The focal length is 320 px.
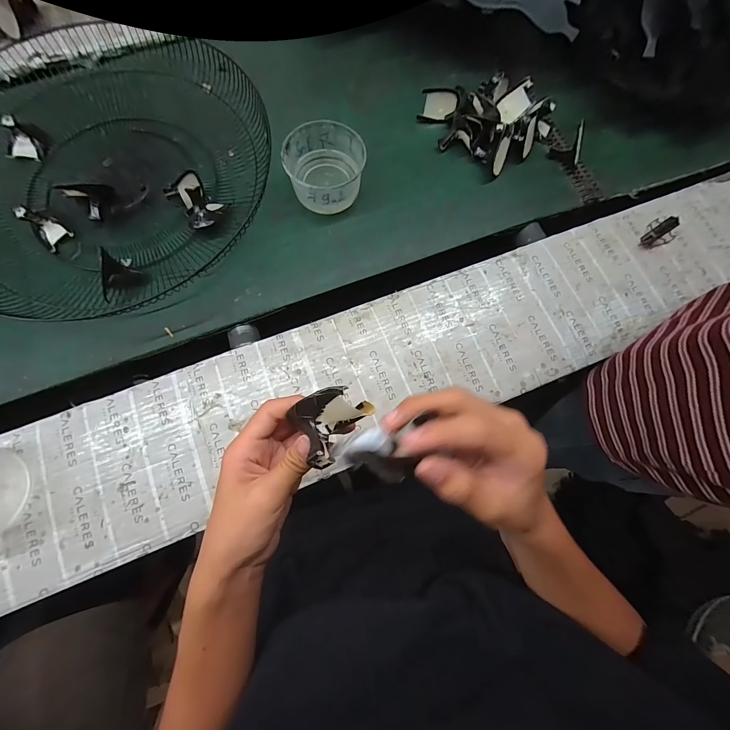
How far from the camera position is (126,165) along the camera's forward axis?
49.8 centimetres

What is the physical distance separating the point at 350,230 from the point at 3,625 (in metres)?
0.740

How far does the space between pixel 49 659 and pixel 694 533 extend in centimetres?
178.6

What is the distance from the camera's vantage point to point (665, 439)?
373mm

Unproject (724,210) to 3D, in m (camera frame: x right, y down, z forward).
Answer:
(0.590, -0.254, 0.531)

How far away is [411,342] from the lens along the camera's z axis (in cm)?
44.4

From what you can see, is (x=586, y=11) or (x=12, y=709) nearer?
(x=12, y=709)

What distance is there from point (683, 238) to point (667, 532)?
1.175 meters

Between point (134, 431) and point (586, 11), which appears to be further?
point (586, 11)

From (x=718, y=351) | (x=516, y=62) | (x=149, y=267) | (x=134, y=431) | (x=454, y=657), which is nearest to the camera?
(x=454, y=657)

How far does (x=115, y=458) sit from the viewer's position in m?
0.390

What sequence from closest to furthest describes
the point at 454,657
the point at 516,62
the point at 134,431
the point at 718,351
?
the point at 454,657, the point at 718,351, the point at 134,431, the point at 516,62

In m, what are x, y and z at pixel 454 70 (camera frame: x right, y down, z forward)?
(0.170, -0.558, 0.613)

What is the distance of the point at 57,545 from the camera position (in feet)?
1.208

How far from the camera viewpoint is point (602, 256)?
0.491 m

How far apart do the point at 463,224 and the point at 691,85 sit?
493mm

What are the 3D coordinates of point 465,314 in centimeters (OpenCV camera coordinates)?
(14.1, -7.1, 45.7)

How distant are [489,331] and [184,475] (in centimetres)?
43.8

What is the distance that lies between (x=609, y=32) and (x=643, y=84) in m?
0.112

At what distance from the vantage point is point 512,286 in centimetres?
47.1

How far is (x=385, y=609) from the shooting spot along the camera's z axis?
290 millimetres

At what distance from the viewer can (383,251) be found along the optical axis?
0.500m

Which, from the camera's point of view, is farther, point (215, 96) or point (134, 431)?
point (215, 96)
